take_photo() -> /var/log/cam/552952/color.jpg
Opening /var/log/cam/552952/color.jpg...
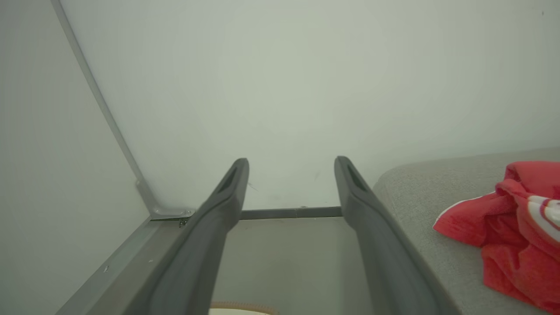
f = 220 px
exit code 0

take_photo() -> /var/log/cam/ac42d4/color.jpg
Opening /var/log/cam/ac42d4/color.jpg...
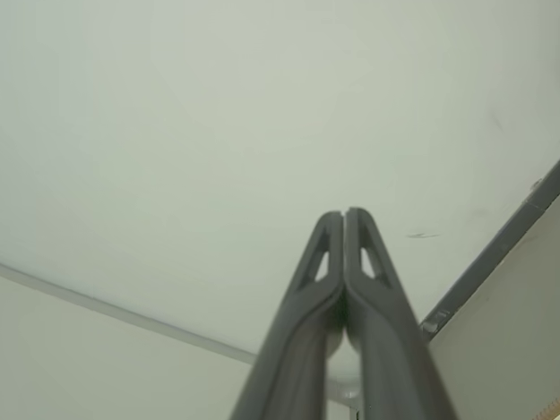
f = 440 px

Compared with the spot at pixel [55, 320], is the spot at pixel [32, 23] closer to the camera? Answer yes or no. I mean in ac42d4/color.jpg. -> Yes
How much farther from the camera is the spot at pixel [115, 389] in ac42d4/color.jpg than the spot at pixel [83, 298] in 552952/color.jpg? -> 23.2cm
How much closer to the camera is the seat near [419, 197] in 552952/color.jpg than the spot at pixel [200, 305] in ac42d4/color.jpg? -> 56.3cm
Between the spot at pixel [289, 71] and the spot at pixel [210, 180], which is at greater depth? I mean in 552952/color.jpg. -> The spot at pixel [210, 180]
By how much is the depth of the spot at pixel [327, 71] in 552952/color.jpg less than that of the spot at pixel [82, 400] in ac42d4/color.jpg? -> 28.6cm
